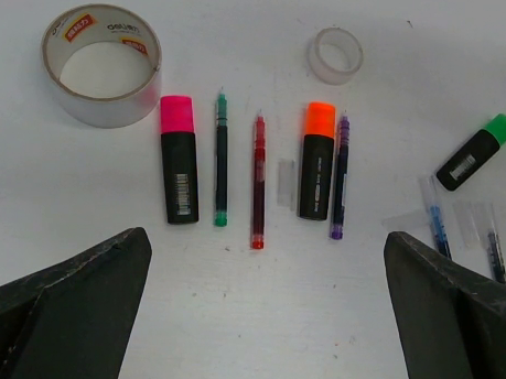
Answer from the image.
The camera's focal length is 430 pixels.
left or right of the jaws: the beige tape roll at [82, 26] Left.
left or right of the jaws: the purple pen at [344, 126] Right.
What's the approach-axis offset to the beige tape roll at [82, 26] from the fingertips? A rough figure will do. 23 centimetres.
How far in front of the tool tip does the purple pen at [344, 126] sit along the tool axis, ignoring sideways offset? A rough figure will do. 22 centimetres.
